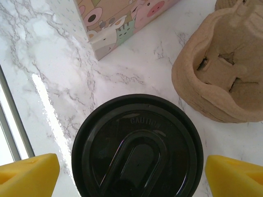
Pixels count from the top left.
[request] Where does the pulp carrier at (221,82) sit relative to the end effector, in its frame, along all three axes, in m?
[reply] Right by 0.108 meters; up by 0.006 meters; forward by 0.117 meters.
